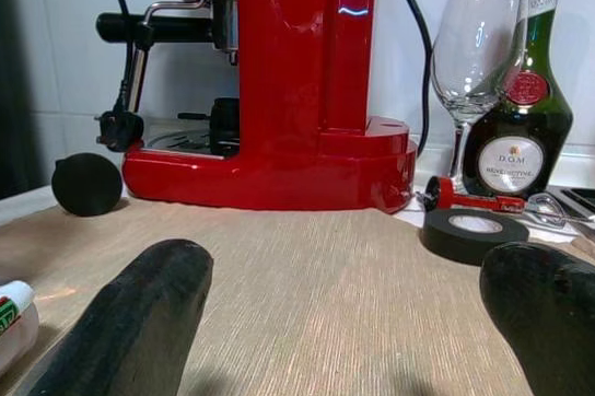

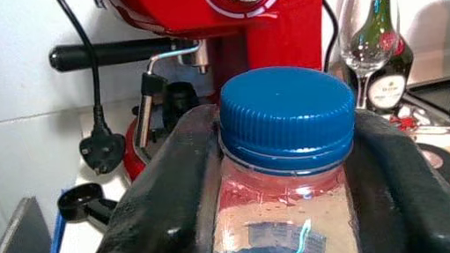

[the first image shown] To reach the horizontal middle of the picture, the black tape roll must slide left.
